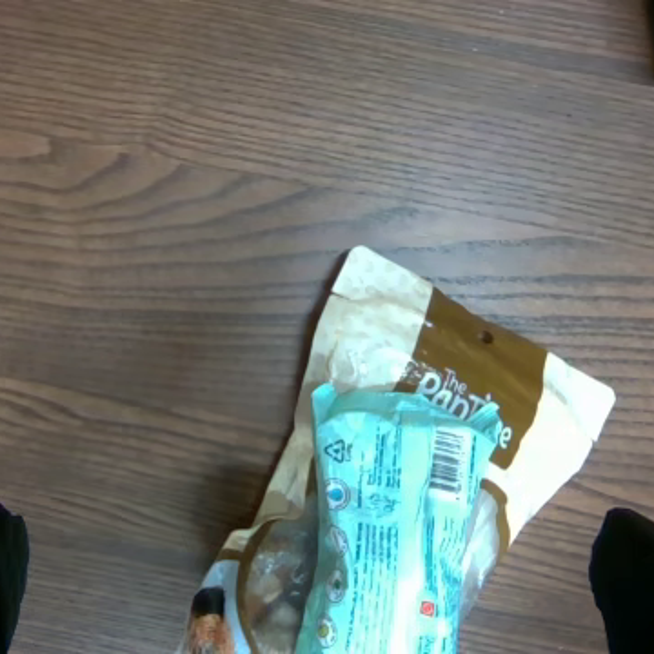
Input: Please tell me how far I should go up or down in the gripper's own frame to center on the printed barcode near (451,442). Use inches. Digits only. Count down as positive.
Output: 3
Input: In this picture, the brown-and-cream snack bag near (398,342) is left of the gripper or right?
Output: right
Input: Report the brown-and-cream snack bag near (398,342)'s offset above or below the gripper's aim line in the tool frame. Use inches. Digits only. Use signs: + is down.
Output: 2
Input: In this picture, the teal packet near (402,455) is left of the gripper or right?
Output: right
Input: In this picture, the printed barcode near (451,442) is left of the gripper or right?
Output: right
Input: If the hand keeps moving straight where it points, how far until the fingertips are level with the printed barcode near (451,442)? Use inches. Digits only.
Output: 5
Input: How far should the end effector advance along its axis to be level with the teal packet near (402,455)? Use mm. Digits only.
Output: 125
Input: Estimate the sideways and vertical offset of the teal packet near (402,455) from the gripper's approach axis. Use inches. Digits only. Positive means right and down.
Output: [2, 3]
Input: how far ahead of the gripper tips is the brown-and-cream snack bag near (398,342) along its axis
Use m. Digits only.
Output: 0.16
